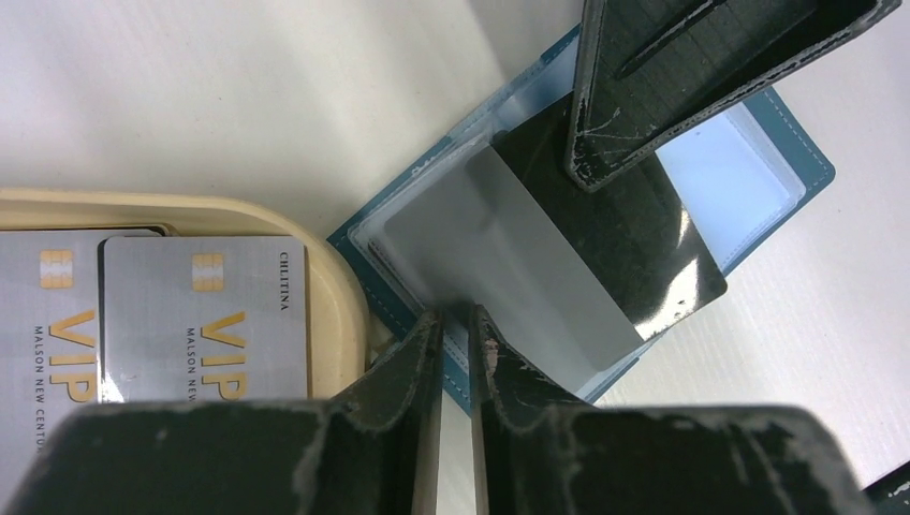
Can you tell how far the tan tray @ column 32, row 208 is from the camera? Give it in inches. 4.7 in.
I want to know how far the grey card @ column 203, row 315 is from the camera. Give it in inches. 5.2 in.
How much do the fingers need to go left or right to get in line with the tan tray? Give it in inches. 4.3 in left.
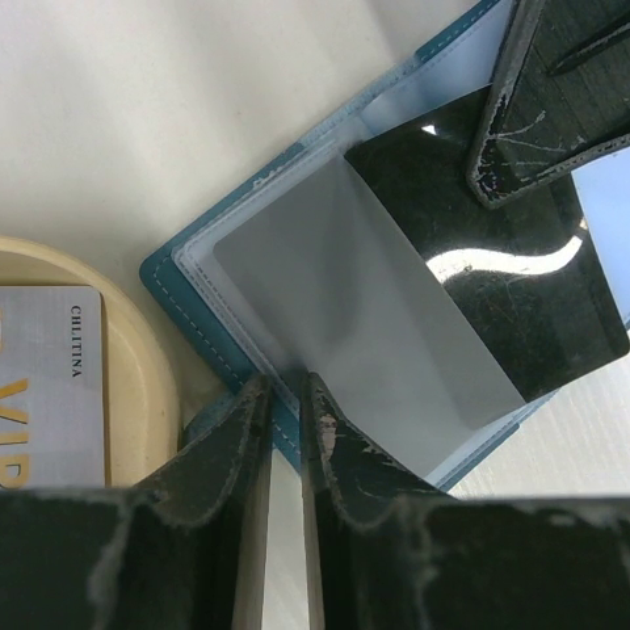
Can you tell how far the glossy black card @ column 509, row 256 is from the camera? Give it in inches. 6.0 in.
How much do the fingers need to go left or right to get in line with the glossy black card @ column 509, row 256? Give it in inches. 2.4 in right.
